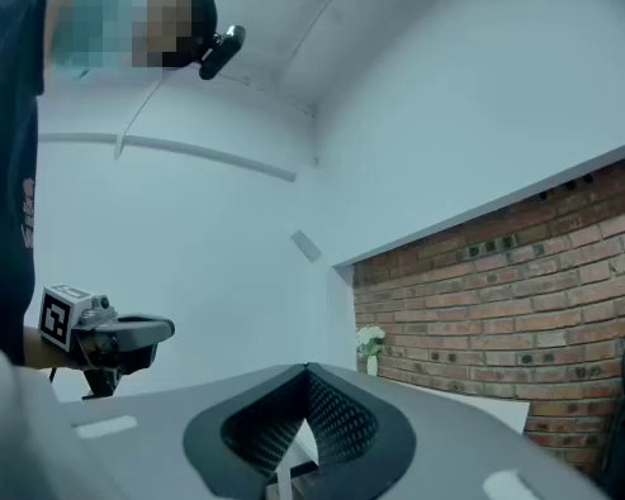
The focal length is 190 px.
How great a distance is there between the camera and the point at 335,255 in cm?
115.9

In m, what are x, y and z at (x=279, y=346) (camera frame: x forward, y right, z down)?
(0.995, -0.188, 0.547)

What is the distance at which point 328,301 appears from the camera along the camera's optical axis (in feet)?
3.619

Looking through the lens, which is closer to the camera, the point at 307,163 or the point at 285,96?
the point at 307,163

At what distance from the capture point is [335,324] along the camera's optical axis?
1.070m

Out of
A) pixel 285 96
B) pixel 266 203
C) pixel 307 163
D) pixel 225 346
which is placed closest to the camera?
pixel 225 346

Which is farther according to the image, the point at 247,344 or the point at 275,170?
the point at 275,170

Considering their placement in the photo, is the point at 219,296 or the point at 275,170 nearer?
the point at 219,296

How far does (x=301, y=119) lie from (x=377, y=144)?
3.355ft

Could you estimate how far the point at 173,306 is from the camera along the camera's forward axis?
80.5cm

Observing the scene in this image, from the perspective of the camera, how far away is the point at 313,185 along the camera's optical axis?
1394mm

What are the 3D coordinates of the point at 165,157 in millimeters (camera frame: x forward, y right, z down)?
(1009, -938, -625)

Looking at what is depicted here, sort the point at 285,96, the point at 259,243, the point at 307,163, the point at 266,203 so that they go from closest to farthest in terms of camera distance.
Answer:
the point at 259,243 → the point at 266,203 → the point at 307,163 → the point at 285,96

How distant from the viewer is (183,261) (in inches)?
35.38

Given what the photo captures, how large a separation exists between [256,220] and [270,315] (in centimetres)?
59.1

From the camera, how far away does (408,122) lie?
2.533 feet

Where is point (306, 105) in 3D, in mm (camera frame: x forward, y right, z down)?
(1689, -54, -1433)

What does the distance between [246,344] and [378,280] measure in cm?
81.1

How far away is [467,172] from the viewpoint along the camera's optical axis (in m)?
0.547

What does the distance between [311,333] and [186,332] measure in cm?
70.7

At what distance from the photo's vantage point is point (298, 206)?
1352 millimetres

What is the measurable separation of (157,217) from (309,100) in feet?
5.519

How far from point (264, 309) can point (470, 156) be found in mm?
1170
